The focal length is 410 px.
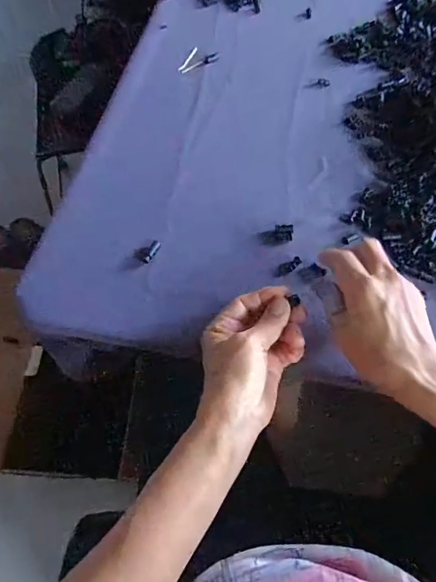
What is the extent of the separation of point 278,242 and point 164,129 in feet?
0.686

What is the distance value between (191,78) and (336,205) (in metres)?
0.277

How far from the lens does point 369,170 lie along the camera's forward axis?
0.455m

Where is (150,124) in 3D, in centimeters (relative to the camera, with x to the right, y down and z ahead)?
(-8.2, -20.2, 50.4)

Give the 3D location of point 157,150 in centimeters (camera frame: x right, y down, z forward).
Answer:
(-7.1, -16.4, 48.3)

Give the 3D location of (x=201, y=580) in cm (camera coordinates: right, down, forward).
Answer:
(-1.4, 24.7, 35.4)

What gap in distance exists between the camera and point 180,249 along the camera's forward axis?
42.6 centimetres

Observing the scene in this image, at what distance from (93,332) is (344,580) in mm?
292

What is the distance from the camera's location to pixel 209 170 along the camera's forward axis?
46.7 cm

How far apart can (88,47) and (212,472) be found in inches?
36.16

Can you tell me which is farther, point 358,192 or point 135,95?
point 135,95

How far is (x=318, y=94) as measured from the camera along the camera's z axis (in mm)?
531

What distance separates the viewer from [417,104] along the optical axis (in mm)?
475

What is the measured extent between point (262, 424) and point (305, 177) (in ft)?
0.919

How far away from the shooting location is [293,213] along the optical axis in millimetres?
435

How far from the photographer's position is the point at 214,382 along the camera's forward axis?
0.956 ft

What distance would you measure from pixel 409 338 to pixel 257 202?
0.223 m

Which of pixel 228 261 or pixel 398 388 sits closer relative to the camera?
pixel 398 388

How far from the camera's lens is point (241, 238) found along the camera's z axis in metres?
0.432

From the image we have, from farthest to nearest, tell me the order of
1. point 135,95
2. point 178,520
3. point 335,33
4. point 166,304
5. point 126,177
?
point 335,33
point 135,95
point 126,177
point 166,304
point 178,520

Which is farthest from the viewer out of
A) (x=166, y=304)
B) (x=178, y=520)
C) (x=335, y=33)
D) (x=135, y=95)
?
(x=335, y=33)

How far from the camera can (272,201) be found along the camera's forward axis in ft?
1.460

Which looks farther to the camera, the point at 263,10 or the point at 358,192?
the point at 263,10
